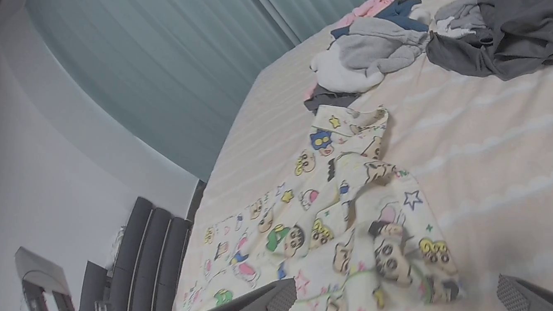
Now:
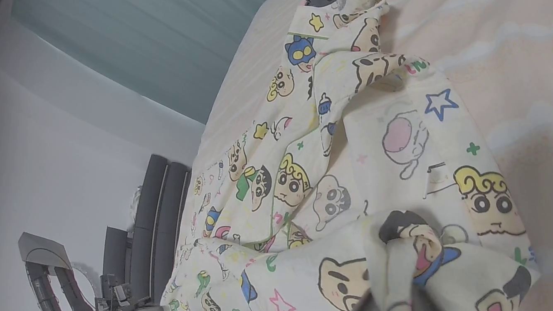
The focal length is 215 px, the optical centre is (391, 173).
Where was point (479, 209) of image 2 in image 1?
[431, 262]
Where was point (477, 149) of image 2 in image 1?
[431, 228]
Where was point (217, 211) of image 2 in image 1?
[243, 255]
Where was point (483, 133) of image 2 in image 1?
[436, 217]
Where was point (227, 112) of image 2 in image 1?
[238, 174]
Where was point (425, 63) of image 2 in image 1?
[406, 172]
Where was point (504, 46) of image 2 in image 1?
[451, 161]
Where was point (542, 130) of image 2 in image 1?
[467, 215]
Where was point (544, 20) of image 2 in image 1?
[478, 140]
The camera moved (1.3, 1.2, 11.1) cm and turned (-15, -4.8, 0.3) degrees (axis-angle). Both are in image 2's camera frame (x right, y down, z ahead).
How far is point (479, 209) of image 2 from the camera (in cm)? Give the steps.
In image 1: (431, 262)
Lens distortion: small
With the camera's turn undone = (431, 262) rotated by (15, 4.8, -0.3) degrees = (447, 202)
Parallax in x = 447 − 479 = -32 px
Pixels from centre = 447 − 391 = 56 px
Depth = (focal length × move right − pixels from centre × move ahead) ÷ parallax = (215 × 1.3 − 56 × 11.1) ÷ (-32) = (279.5 − 621.6) ÷ (-32) = -342.1 ÷ (-32) = 10.7 cm
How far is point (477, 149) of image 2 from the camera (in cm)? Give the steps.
In image 1: (431, 228)
Lens distortion: small
With the camera's turn undone = (431, 228) rotated by (15, 4.8, -0.3) degrees = (449, 171)
Parallax in x = 449 − 477 = -28 px
Pixels from centre = 449 − 391 = 58 px
Depth = (focal length × move right − pixels from centre × move ahead) ÷ parallax = (215 × 1.3 − 58 × 11.1) ÷ (-28) = (279.5 − 643.8) ÷ (-28) = -364.3 ÷ (-28) = 13.0 cm
